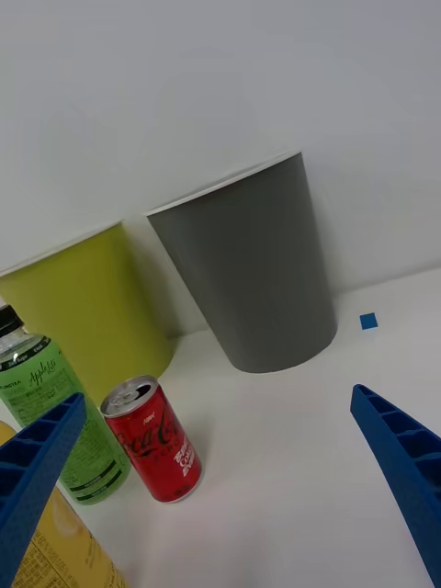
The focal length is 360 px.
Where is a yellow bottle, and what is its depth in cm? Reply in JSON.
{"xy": [60, 548], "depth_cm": 20.8}
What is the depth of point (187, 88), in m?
0.492
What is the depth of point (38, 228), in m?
0.618
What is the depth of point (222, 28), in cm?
45.7
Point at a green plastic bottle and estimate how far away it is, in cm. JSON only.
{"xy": [31, 377], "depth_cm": 31.0}
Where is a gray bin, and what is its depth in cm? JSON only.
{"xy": [254, 262], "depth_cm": 38.5}
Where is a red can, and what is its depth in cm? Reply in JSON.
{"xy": [141, 417], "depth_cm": 27.7}
